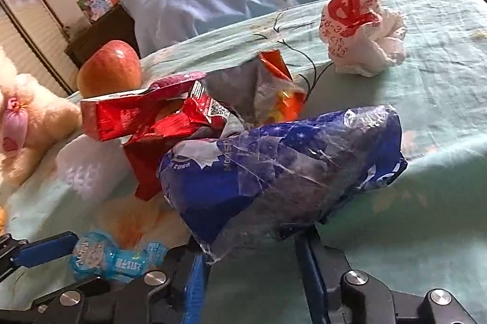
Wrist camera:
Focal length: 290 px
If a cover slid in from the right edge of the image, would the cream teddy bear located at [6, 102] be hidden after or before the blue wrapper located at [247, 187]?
after
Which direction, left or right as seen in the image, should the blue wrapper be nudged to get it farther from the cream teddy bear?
right
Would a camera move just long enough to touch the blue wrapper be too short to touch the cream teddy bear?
yes
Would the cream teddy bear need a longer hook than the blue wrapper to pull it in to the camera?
yes
